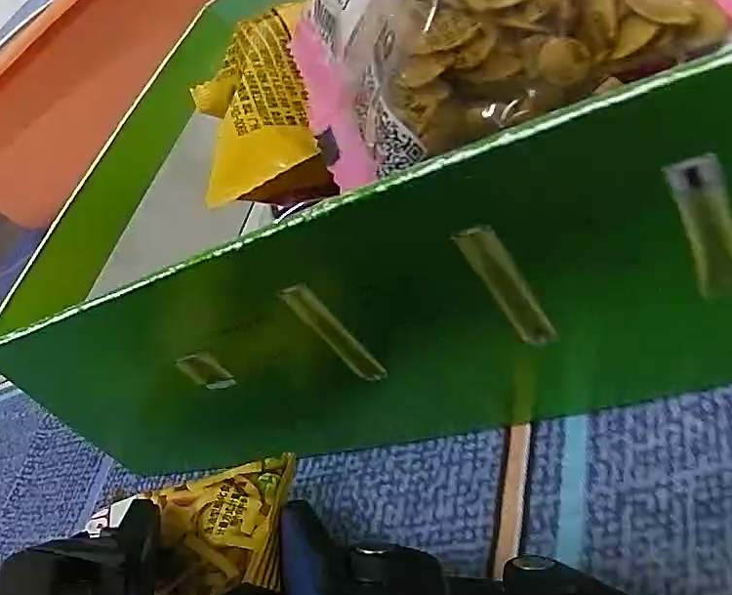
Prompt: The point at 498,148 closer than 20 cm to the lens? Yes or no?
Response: Yes

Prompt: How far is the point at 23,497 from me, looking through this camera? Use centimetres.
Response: 25.8 cm

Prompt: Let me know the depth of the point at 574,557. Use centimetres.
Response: 12.5 cm

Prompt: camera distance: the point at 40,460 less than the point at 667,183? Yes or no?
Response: No

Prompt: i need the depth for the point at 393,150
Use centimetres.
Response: 12.3 cm

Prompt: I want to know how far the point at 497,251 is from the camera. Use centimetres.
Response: 11.4 cm

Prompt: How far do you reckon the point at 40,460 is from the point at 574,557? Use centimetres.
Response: 22.6 cm

